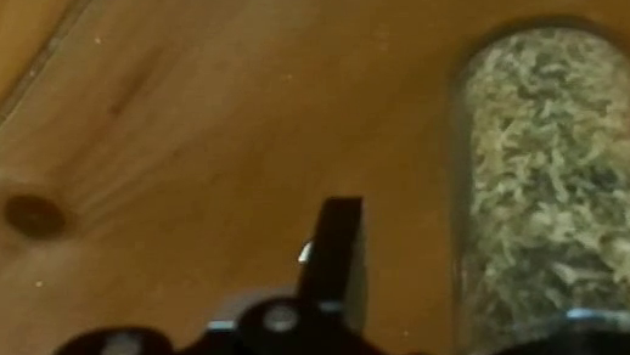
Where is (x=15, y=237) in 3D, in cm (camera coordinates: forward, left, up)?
(25.8, 8.0, -1.6)

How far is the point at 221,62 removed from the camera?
202 millimetres

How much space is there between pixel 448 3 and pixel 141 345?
0.102 metres

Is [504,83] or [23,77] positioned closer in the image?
[504,83]

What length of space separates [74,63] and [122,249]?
0.224 ft

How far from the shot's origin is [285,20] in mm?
191

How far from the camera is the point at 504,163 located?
6.43 inches

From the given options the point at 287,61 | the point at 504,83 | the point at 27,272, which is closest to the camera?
the point at 504,83

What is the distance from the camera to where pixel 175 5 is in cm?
19.1

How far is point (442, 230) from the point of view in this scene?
0.239 metres

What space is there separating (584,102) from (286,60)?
6.8 cm

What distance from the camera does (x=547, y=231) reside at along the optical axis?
0.148 meters

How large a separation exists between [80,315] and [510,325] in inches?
6.91

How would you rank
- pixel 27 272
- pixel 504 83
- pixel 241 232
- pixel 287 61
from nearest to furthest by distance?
1. pixel 504 83
2. pixel 287 61
3. pixel 241 232
4. pixel 27 272

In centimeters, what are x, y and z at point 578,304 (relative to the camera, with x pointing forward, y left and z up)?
(13.8, -4.1, -2.0)

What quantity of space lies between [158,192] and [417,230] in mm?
68

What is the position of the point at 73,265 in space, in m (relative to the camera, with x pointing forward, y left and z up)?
(0.266, 0.067, -0.024)

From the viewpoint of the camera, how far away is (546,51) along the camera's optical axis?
6.94 inches

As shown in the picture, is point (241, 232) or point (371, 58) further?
point (241, 232)

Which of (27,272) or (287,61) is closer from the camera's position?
(287,61)

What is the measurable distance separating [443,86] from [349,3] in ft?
0.102

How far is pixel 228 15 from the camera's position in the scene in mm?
192

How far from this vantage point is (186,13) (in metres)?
0.193
